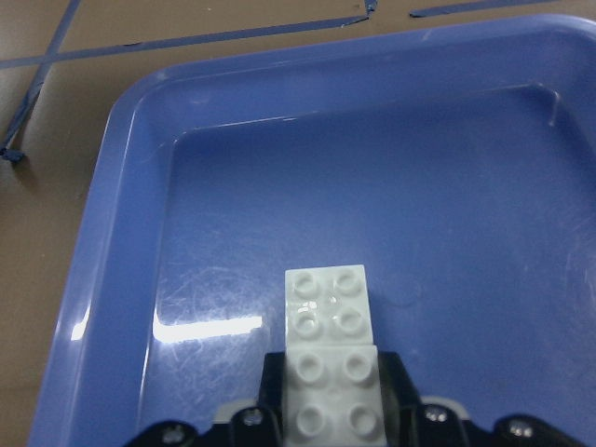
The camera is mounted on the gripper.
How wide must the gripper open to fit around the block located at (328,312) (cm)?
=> 3.1 cm
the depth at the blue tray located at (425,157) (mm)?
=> 226 mm
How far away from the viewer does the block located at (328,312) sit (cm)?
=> 16.2 cm
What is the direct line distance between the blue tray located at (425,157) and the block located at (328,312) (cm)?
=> 10.7 cm
